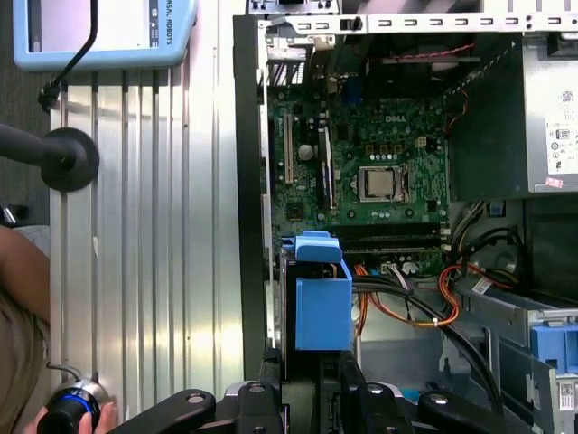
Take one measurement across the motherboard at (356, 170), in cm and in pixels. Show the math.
Physical span ≈ 20.0 cm
Endpoints: (348, 257), (363, 102)
Span in the image = √((363 − 348)² + (257 − 102)²) = 156 px
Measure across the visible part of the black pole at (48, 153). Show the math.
Physical span ≈ 6.7 cm
Endpoints: (47, 185), (50, 132)
Span in the image = √((50 − 47)² + (185 − 132)²) = 53 px
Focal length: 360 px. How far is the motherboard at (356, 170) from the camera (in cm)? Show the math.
Distance = focal length × physical span / span in the image = 360 × 20.0 / 156 = 46.2 cm
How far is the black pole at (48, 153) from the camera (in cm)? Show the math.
Distance = focal length × physical span / span in the image = 360 × 6.7 / 53 = 45.5 cm
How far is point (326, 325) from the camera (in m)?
0.13
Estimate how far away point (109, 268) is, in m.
0.46
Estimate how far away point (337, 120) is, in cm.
45.5
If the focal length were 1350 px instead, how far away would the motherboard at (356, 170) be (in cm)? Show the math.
Distance = focal length × physical span / span in the image = 1350 × 20.0 / 156 = 173.1 cm
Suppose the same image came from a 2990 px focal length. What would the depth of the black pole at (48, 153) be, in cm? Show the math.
Distance = focal length × physical span / span in the image = 2990 × 6.7 / 53 = 378.0 cm
